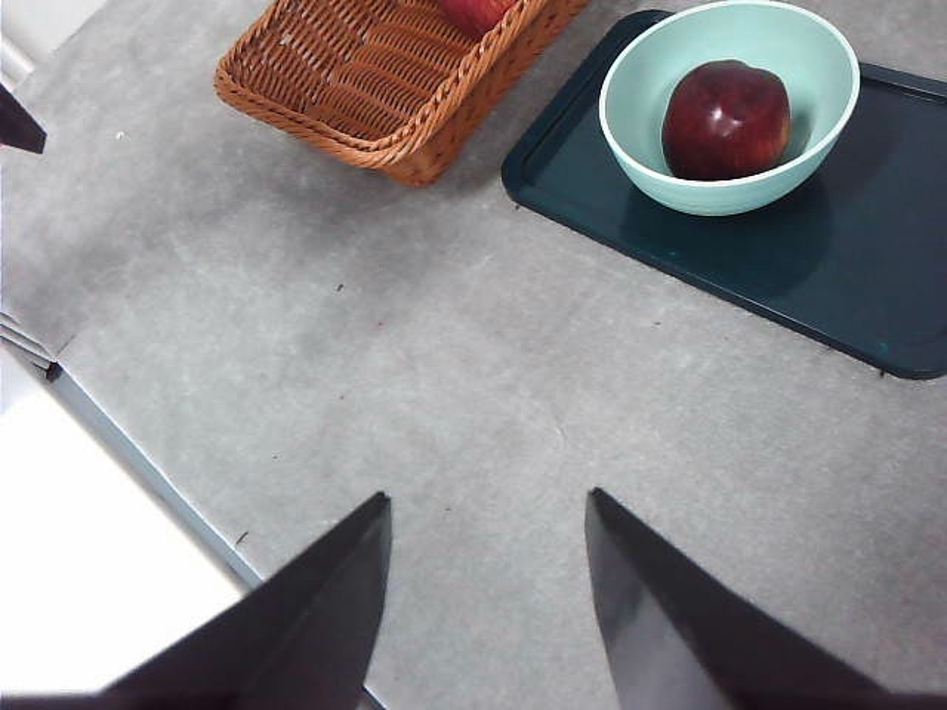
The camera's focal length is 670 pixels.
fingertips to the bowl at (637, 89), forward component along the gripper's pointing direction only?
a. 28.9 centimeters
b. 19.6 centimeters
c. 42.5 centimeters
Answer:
a
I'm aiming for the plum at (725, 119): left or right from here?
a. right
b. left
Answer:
a
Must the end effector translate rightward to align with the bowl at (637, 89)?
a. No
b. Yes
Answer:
b
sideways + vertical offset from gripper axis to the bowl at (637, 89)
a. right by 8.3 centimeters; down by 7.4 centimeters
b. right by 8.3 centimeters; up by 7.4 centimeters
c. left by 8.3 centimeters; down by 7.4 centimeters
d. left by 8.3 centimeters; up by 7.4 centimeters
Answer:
b
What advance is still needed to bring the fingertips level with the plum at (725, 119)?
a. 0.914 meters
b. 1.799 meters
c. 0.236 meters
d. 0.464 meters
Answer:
c
